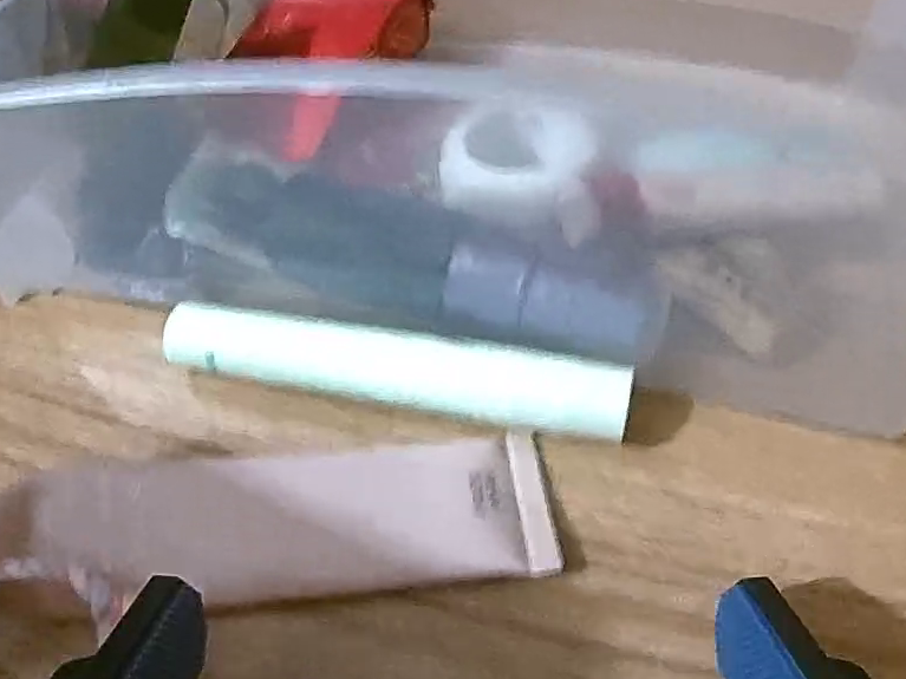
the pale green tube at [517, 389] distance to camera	14cm
